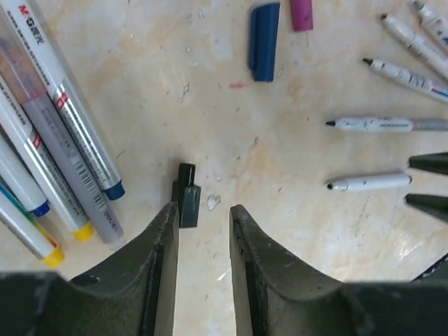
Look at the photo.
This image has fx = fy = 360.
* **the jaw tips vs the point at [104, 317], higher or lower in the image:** higher
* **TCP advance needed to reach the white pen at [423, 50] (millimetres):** 144
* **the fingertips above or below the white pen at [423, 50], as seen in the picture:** below
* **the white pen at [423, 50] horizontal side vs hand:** right
